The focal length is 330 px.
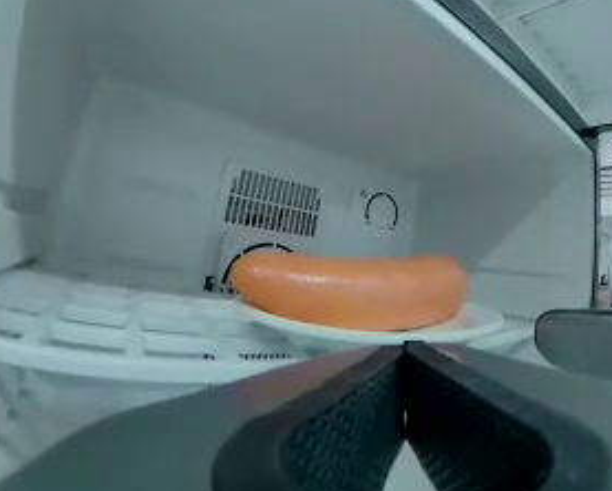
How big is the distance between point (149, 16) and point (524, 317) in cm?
34.2

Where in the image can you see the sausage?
(347, 284)

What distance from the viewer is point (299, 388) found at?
0.087 m

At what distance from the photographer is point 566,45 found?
5.709ft

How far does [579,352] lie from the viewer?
107mm

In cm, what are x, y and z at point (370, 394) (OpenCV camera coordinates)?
(1.6, 4.2, 9.1)

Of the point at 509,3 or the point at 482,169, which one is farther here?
the point at 509,3

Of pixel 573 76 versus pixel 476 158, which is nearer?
pixel 476 158

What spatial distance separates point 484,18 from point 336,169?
0.700 ft

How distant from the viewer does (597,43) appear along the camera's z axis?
5.162 feet

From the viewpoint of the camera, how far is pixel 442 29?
11.9 centimetres

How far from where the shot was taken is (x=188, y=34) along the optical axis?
0.521ft

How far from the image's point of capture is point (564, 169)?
0.221 metres

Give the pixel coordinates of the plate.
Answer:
(451, 324)

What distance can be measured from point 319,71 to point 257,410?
170mm

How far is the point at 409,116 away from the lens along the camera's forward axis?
210 millimetres

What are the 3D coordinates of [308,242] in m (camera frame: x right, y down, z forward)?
(0.002, -0.003, 0.325)

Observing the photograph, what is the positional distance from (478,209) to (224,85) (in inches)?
10.04

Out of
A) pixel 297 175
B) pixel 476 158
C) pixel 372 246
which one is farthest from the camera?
pixel 372 246
